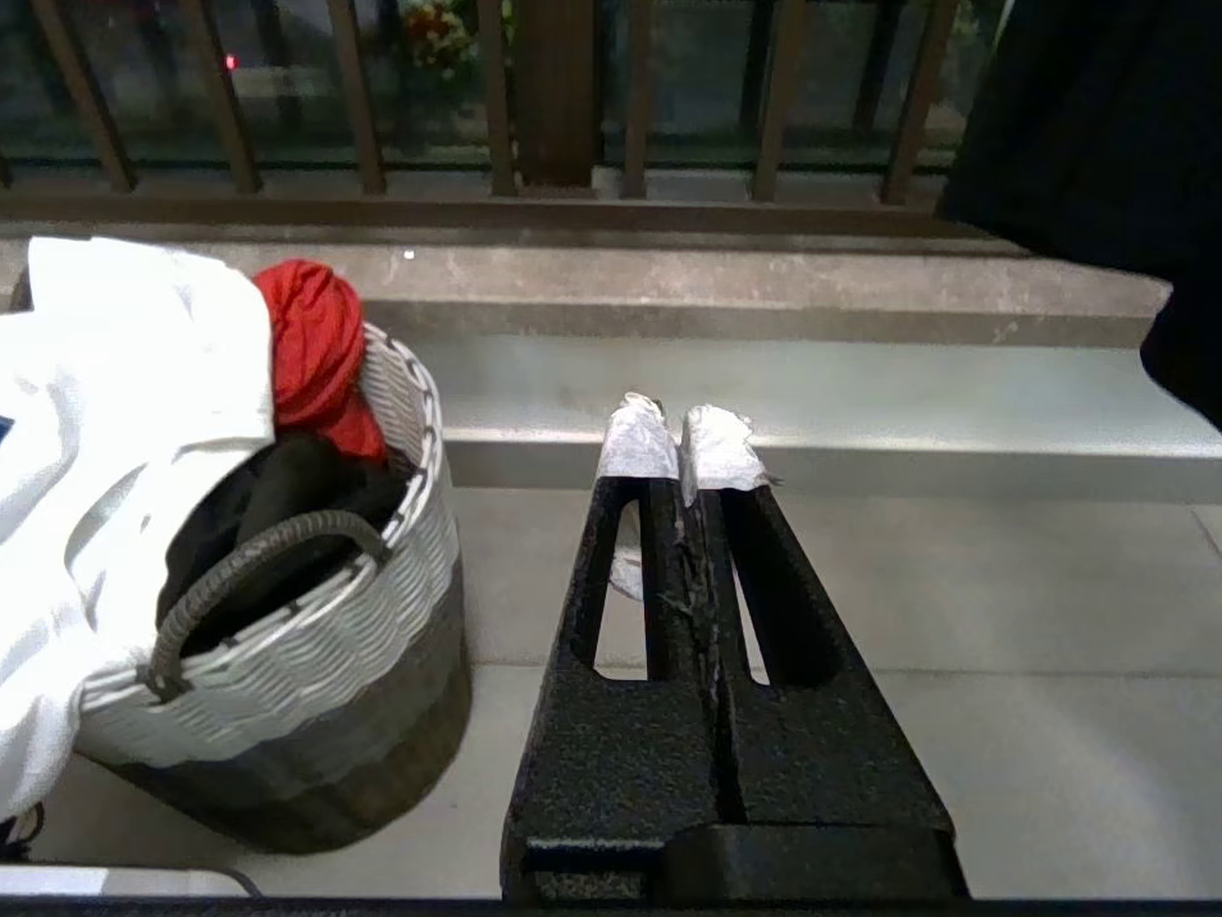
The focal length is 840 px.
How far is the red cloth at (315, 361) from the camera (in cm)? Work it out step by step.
Real size ≈ 7.1 cm
Edge pixels: (272, 369), (363, 354)
Size in pixels = √((363 − 272)² + (369 − 354)²) = 92 px
Depth = focal length × real size ÷ size in pixels = 840 × 7.1 ÷ 92 = 64.8 cm
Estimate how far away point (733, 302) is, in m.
0.791
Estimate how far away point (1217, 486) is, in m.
0.960
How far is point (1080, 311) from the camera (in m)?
0.782
